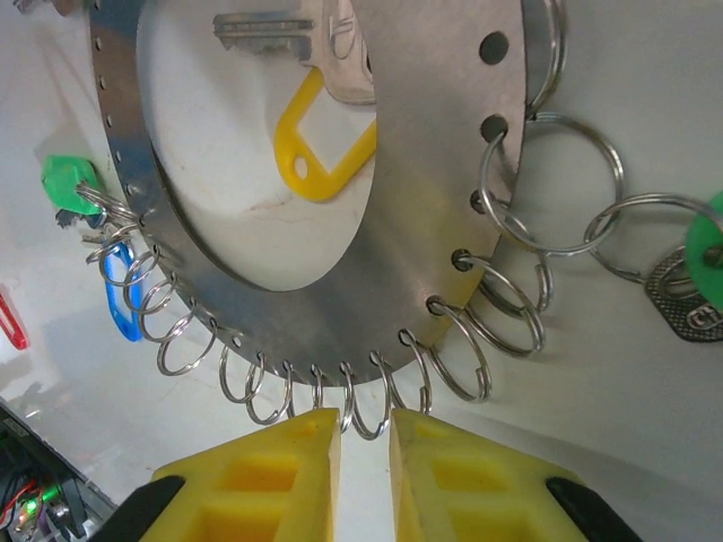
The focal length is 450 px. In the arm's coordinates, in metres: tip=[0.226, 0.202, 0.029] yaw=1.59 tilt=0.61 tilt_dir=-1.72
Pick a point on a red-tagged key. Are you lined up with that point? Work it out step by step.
Red-tagged key: at (16, 338)
Spot straight below the gripper: (405, 389)
Error right in the picture: about -0.303 m
Error up in the picture: about -0.089 m, after correcting for the viewing angle (in raw pixels, the point is above the landing spot)
Picture right, in the arm's axes = (cos(yaw), sin(yaw)) = (cos(1.59), sin(1.59)) = (-0.019, 1.000)
Picture up, in the arm's axes = (-sin(yaw), cos(yaw)) = (-1.000, -0.019)
Move = error right * picture right + error up * picture up = -0.303 * (-0.019, 1.000) + (-0.089) * (-1.000, -0.019) = (0.095, -0.301) m
New position = tip + move = (0.226, 0.202) + (0.095, -0.301) = (0.321, -0.099) m
Distance to move = sqrt(0.095^2 + (-0.301)^2) = 0.316 m
Lined up (within 0.02 m)? 0.316 >= 0.02, so no
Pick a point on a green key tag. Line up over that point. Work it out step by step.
Green key tag: at (63, 172)
Spot straight below the gripper: (405, 389)
Error right in the picture: about -0.150 m
Error up in the picture: about 0.039 m
Picture right, in the arm's axes = (cos(yaw), sin(yaw)) = (cos(1.59), sin(1.59)) = (-0.019, 1.000)
Picture up, in the arm's axes = (-sin(yaw), cos(yaw)) = (-1.000, -0.019)
Move = error right * picture right + error up * picture up = -0.150 * (-0.019, 1.000) + 0.039 * (-1.000, -0.019) = (-0.036, -0.151) m
New position = tip + move = (0.226, 0.202) + (-0.036, -0.151) = (0.190, 0.051) m
Distance to move = sqrt((-0.036)^2 + (-0.151)^2) = 0.155 m
Lined up before moving (within 0.02 m)? 0.155 >= 0.02, so no
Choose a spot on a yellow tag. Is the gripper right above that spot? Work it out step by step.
Yellow tag: at (320, 185)
Spot straight below the gripper: (405, 389)
Error right in the picture: about -0.023 m
Error up in the picture: about 0.046 m
Picture right, in the arm's axes = (cos(yaw), sin(yaw)) = (cos(1.59), sin(1.59)) = (-0.019, 1.000)
Picture up, in the arm's axes = (-sin(yaw), cos(yaw)) = (-1.000, -0.019)
Move = error right * picture right + error up * picture up = -0.023 * (-0.019, 1.000) + 0.046 * (-1.000, -0.019) = (-0.046, -0.024) m
New position = tip + move = (0.226, 0.202) + (-0.046, -0.024) = (0.180, 0.178) m
Distance to move = sqrt((-0.046)^2 + (-0.024)^2) = 0.052 m
Lined up (within 0.02 m)? 0.052 >= 0.02, so no
